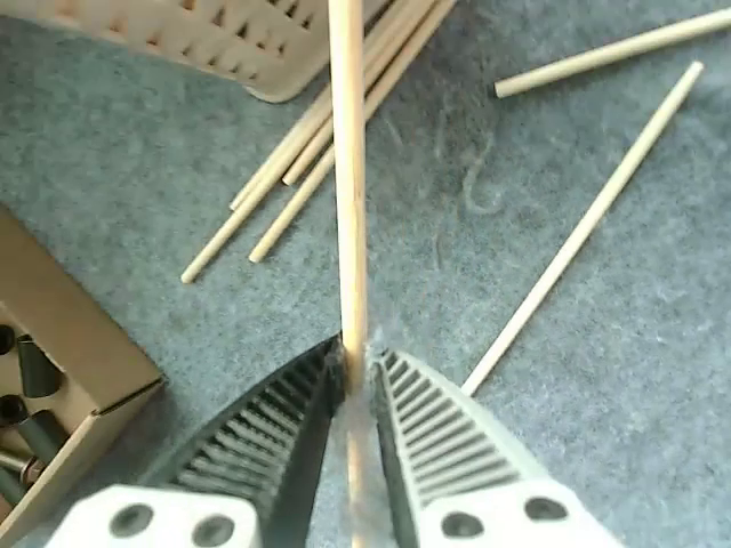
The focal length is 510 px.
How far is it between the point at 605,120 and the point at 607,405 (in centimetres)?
12.1

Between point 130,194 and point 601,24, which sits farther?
point 130,194

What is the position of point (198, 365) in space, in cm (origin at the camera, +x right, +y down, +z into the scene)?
(-8.9, 4.9, 27.5)

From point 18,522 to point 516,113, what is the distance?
12.63 inches

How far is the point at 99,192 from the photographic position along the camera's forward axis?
0.893ft

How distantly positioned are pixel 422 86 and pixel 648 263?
120 millimetres

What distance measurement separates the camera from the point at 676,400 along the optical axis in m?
0.219

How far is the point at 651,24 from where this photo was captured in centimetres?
19.8

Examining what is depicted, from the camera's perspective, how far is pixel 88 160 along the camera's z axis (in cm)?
27.1

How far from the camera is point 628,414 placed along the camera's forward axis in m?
0.225

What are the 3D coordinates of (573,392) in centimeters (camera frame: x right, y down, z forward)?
(9.2, 5.2, 22.9)

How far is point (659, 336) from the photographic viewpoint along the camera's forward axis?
0.712ft

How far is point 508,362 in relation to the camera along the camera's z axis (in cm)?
23.4

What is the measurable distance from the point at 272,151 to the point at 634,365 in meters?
0.188

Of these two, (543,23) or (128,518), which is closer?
(128,518)

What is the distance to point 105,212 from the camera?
0.898ft

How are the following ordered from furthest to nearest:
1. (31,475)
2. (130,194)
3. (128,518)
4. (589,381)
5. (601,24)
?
(31,475), (130,194), (589,381), (601,24), (128,518)

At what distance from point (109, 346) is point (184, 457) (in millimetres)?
210

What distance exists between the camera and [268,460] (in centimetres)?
8.9

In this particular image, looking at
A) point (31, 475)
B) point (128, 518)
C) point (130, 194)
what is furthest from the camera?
point (31, 475)

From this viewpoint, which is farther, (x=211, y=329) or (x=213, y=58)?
(x=211, y=329)

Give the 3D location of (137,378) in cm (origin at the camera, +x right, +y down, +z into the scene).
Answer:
(-11.8, 5.4, 26.8)

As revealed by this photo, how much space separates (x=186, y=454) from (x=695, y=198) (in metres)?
0.209
